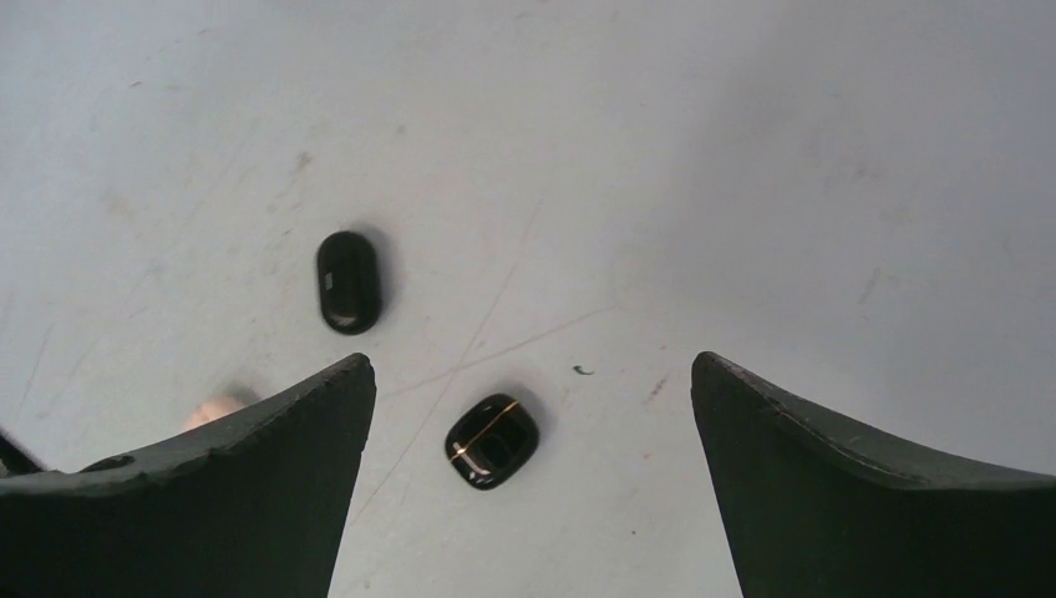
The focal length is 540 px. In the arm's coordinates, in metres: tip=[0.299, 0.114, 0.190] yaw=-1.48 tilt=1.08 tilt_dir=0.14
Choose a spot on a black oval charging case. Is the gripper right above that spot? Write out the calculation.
Black oval charging case: at (346, 258)
Where the gripper would land: (565, 386)
Error right in the image ~ -0.133 m
Error up in the image ~ 0.080 m
Image right, in the arm's axes = (cos(yaw), sin(yaw)) = (cos(-1.48), sin(-1.48)) = (0.091, -0.996)
Image up, in the arm's axes = (-sin(yaw), cos(yaw)) = (0.996, 0.091)
Move = error right * image right + error up * image up = -0.133 * (0.091, -0.996) + 0.080 * (0.996, 0.091) = (0.068, 0.140) m
Target = tip + move = (0.299, 0.114) + (0.068, 0.140) = (0.367, 0.254) m
Length of the move = sqrt(0.068**2 + 0.140**2) = 0.156 m
Lined up (within 0.02 m)? 0.156 >= 0.02, so no
